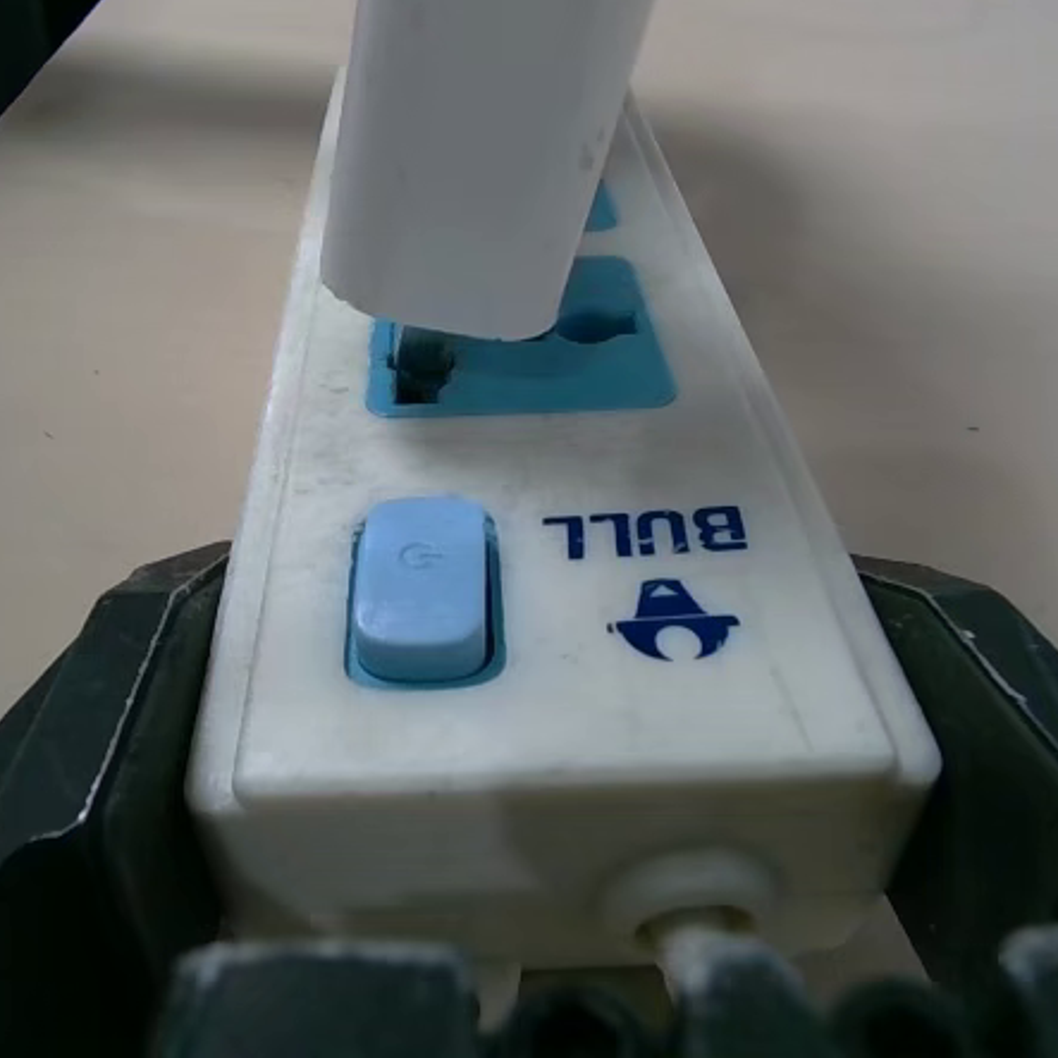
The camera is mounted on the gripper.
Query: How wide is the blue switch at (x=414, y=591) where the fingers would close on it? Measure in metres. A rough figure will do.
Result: 0.01 m
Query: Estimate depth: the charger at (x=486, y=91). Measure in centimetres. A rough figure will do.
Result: 7 cm
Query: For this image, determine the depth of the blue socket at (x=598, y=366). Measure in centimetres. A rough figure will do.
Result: 10 cm
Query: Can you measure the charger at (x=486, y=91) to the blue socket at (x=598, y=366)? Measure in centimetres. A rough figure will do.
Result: 3 cm
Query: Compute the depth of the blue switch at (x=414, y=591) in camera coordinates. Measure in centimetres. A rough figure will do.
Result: 7 cm
